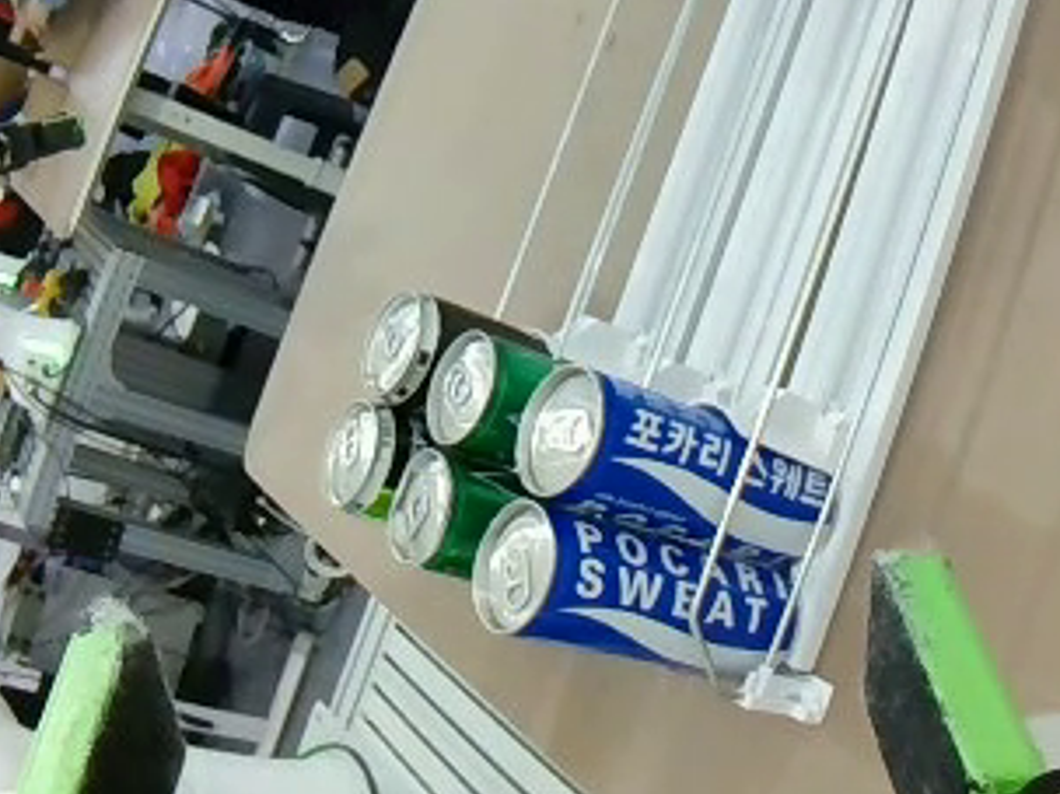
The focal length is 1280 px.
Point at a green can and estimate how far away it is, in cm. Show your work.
Location: (446, 512)
Edges: (417, 566), (468, 470)
Size in the image = √((468 - 417)² + (566 - 470)²) = 109 px
Actual size ≈ 4.7 cm
Distance = focal length × actual size / size in the image = 1280 × 4.7 / 109 = 55.2 cm
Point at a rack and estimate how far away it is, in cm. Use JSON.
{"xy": [809, 127], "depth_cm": 63.1}
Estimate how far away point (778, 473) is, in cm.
51.1
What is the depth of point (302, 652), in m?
2.842
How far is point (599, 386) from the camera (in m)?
0.468
